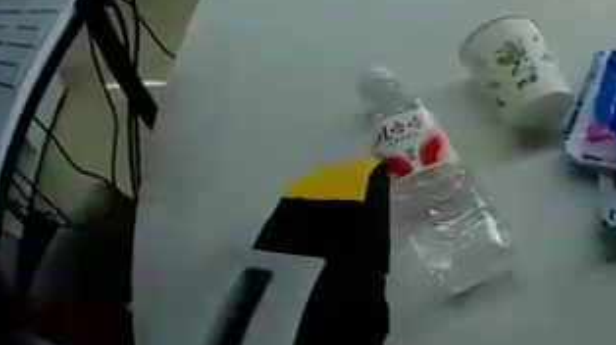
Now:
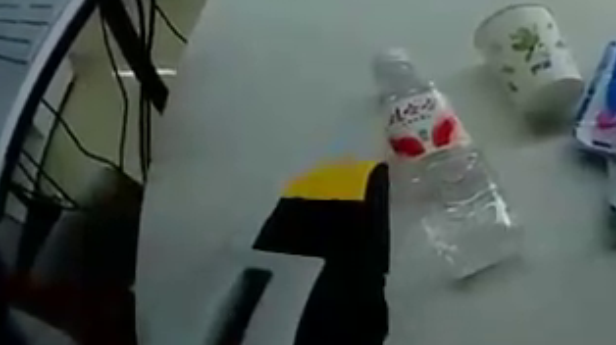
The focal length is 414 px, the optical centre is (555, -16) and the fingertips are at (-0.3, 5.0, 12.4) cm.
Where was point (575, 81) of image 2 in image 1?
[563, 94]
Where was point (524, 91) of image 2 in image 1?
[512, 106]
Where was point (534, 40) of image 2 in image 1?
[520, 53]
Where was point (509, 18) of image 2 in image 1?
[493, 32]
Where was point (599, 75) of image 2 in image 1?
[587, 86]
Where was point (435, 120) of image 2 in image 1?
[422, 138]
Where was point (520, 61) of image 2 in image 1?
[506, 76]
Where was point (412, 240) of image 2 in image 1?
[404, 258]
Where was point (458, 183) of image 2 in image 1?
[446, 201]
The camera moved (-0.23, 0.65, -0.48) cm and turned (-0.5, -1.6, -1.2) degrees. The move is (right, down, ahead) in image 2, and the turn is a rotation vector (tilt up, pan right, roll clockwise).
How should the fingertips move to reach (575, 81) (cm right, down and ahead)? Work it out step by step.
Same point in image 1: (563, 94)
Lens distortion: small
With the camera's turn undone = (563, 94) rotated by (0.5, 1.6, 1.2) degrees = (572, 90)
Shift in y = 90 - 81 = 9 px, too small to triangulate
Depth ≈ 30.0 cm
Right of the camera = (x - centre x) × depth / focal length = (575 - 555) × 30.0 / 414 = 1.4 cm
Down from the camera = (y - centre y) × depth / focal length = (81 - (-16)) × 30.0 / 414 = 7.0 cm
From the fingertips = (right, down, depth) - fingertips = (1.4, 7.0, 30.0) - (-0.3, 5.0, 12.4) = (1.7, 2.0, 17.6) cm
Would the fingertips close on that exact spot? no
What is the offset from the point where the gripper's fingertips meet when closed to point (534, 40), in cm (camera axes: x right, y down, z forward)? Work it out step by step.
Same point in image 1: (520, 53)
Lens distortion: small
With the camera's turn undone = (520, 53) rotated by (0.5, 1.6, 1.2) degrees = (530, 49)
Shift in y = 49 - 40 = 9 px, too small to triangulate
Depth ≈ 31.4 cm
Right of the camera = (x - centre x) × depth / focal length = (534 - 555) × 31.4 / 414 = -1.6 cm
Down from the camera = (y - centre y) × depth / focal length = (40 - (-16)) × 31.4 / 414 = 4.2 cm
From the fingertips = (right, down, depth) - fingertips = (-1.6, 4.2, 31.4) - (-0.3, 5.0, 12.4) = (-1.3, -0.8, 19.0) cm
Would the fingertips close on that exact spot? no
